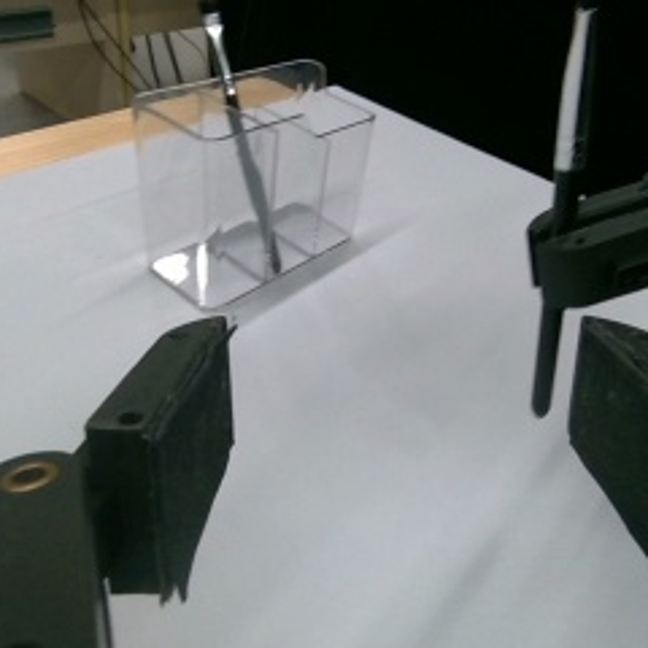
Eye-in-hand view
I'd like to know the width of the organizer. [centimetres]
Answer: 13.4 cm
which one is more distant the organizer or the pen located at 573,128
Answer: the organizer
